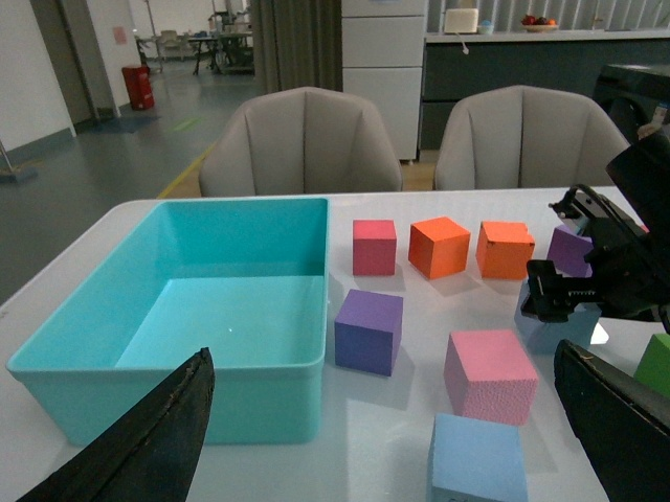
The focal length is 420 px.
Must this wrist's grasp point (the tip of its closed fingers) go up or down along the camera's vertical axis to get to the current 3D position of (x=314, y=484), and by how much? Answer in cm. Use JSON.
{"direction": "down", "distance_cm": 15.9}

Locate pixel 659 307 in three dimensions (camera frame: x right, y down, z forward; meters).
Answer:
(0.267, 0.042, 0.341)

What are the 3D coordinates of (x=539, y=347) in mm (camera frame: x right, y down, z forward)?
(215, 95, 435)

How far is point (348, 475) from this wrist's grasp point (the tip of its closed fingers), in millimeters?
280

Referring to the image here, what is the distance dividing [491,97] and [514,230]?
609 millimetres

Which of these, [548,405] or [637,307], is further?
[548,405]

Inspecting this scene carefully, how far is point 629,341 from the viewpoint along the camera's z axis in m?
0.451

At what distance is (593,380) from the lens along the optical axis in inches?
3.34

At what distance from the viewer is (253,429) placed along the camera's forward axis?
0.344m

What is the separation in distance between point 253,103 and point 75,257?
57.7 cm

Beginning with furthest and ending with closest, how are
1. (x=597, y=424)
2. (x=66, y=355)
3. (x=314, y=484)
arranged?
(x=66, y=355) > (x=314, y=484) > (x=597, y=424)

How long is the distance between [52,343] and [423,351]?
0.353 meters

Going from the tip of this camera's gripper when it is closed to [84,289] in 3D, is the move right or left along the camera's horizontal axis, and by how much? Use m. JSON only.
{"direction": "left", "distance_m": 0.249}

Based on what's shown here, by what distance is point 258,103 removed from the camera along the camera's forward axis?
103.6 cm

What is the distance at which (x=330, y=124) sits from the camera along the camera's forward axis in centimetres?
102.4

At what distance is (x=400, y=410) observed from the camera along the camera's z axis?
0.388 metres

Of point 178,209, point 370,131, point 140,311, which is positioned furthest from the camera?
point 370,131

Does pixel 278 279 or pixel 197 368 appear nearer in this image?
pixel 197 368

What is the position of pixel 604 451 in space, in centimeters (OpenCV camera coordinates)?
(5.4, 3.9, 8.3)

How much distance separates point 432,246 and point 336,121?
1.913 ft

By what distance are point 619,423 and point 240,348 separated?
424 millimetres

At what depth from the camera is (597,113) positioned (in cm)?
98.5

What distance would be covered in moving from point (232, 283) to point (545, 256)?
46.0 cm

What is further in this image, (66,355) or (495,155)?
(495,155)

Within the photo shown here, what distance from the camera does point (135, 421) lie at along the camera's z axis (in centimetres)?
7.4

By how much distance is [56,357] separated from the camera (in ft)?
1.166

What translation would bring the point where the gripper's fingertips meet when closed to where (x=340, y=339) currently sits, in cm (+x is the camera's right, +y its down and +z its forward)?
(-0.3, 5.9, 30.9)
